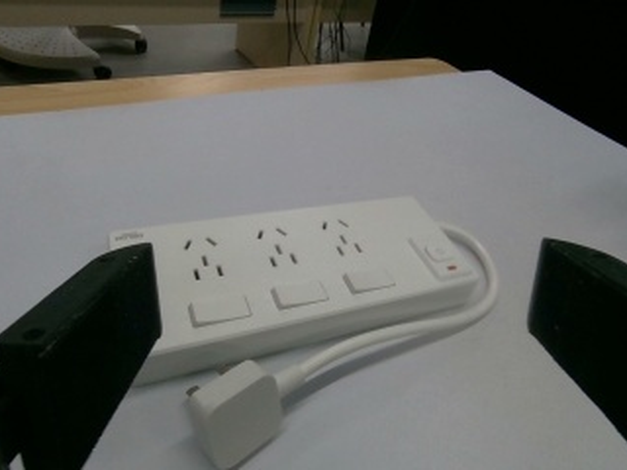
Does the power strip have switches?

Yes, it does

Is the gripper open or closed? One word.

Open

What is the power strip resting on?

A table

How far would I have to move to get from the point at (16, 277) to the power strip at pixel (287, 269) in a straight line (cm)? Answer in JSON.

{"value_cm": 15.2}

